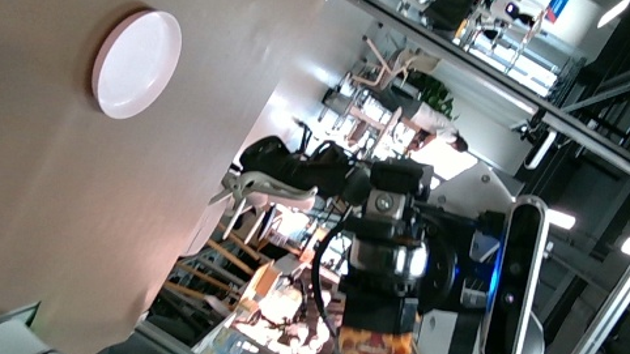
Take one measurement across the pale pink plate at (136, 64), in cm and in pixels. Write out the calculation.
Real size ≈ 16.9 cm
Opposite edges: (106, 114), (164, 11)
Size in the image = √((164 − 106)² + (114 − 11)²) = 118 px
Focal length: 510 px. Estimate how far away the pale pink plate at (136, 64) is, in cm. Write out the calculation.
Depth = focal length × real size ÷ size in the image = 510 × 16.9 ÷ 118 = 73.0 cm
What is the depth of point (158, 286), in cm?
129.8
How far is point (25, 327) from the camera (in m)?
0.807
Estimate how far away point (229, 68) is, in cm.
103.3
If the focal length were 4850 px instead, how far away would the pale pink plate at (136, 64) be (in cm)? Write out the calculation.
Depth = focal length × real size ÷ size in the image = 4850 × 16.9 ÷ 118 = 694.6 cm
